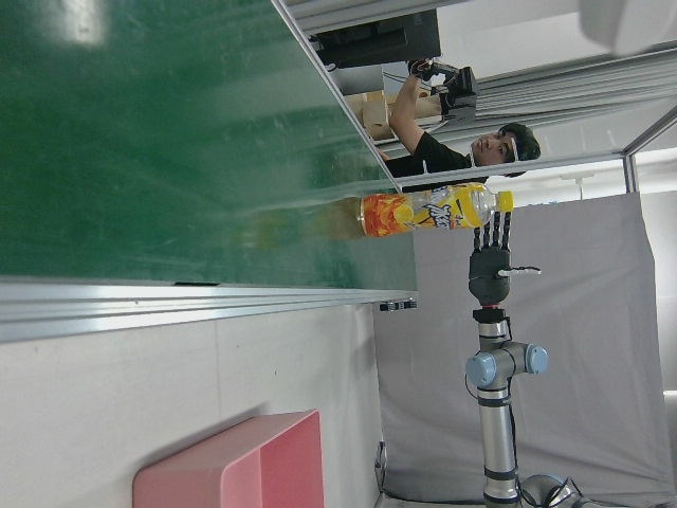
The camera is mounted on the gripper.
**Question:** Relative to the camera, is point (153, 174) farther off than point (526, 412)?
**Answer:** no

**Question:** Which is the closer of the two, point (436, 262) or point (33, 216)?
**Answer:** point (33, 216)

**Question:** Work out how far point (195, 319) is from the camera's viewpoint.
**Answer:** 0.259 m

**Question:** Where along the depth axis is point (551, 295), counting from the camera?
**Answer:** 1.649 m

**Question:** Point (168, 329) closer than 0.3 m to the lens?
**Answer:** no

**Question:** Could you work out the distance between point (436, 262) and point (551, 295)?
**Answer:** 0.398 m

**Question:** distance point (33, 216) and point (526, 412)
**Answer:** 1.730 m

